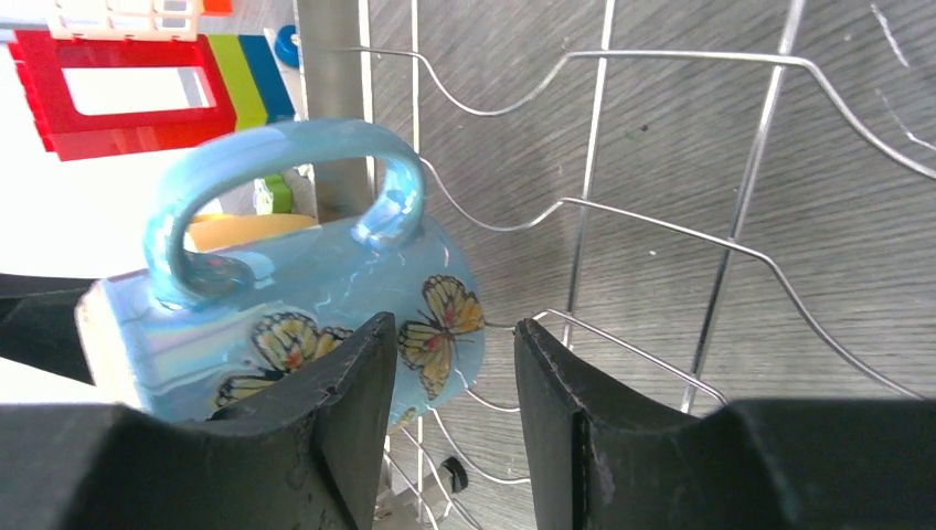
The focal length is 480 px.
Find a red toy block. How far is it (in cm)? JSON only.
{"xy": [83, 137], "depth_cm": 26.2}
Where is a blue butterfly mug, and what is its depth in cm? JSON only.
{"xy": [205, 325], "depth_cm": 12.0}
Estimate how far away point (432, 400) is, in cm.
15.8
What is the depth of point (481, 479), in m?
0.312
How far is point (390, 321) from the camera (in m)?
0.140
